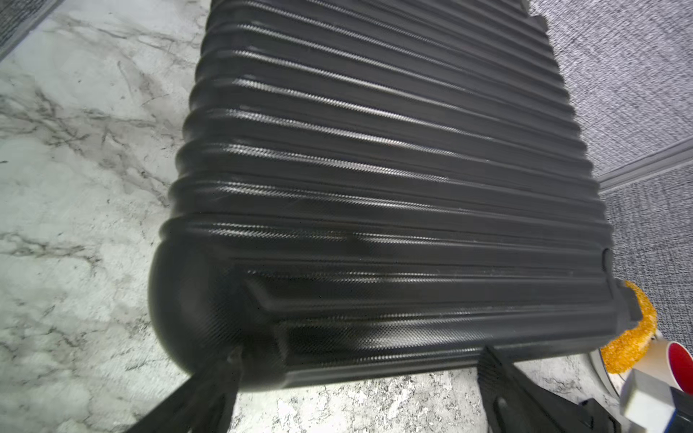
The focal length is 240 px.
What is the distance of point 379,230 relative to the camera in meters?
0.13

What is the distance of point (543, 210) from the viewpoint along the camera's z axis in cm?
18.2

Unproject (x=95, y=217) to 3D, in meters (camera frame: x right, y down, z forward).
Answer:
(-0.285, -0.005, 0.266)

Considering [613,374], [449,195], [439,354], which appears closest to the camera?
[439,354]

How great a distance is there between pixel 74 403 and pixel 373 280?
12.41 inches

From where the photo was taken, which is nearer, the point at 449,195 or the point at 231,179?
the point at 231,179

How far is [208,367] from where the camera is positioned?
0.08 metres

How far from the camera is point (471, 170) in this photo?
16.7 cm

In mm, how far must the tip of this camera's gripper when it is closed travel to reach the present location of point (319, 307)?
26

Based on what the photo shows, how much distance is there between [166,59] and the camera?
0.34 m

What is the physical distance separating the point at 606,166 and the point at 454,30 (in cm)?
76.6

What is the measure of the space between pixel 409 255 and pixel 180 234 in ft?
0.36

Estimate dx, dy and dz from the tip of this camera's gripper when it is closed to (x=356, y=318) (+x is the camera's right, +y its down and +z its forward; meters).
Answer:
(0.001, -0.008, 0.019)

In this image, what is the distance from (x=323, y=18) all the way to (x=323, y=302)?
168 millimetres

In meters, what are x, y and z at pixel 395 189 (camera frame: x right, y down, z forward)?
(0.025, -0.018, 0.143)

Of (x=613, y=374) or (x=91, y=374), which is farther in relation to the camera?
(x=613, y=374)

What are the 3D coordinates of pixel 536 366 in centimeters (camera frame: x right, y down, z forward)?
(31.9, 23.6, 42.1)

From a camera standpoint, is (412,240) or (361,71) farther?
(361,71)

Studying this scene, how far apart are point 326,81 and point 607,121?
754 millimetres

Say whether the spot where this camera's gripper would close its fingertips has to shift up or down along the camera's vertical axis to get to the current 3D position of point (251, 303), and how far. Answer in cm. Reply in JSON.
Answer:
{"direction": "up", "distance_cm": 1.8}

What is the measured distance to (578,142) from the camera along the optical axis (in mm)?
226

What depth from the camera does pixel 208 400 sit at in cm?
7.5

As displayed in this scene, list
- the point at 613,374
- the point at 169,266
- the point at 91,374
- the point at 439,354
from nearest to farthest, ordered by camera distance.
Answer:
the point at 169,266 < the point at 439,354 < the point at 91,374 < the point at 613,374

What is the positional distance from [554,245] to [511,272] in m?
0.05

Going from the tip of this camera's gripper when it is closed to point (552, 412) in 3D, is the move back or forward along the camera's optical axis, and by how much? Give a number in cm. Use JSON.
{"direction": "back", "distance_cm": 3.6}

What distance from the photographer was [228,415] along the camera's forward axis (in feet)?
0.28

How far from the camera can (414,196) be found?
14.6 centimetres
